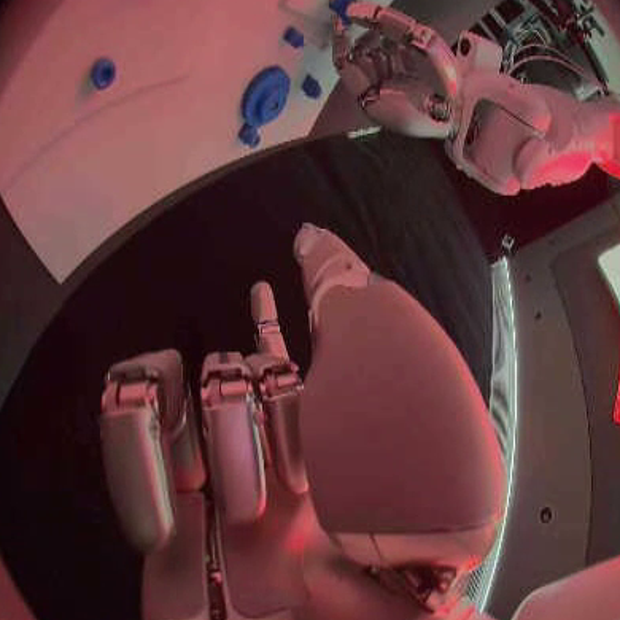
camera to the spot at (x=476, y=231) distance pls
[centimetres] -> Depth: 213.7 cm.
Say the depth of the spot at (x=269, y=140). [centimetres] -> The depth is 28.0 cm.
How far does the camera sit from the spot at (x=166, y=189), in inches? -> 7.6 in from the camera.
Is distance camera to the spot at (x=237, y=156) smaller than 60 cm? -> Yes.
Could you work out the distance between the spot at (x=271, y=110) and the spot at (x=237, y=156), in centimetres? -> My estimate is 7.6 cm.
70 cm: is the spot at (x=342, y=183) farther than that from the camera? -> Yes.
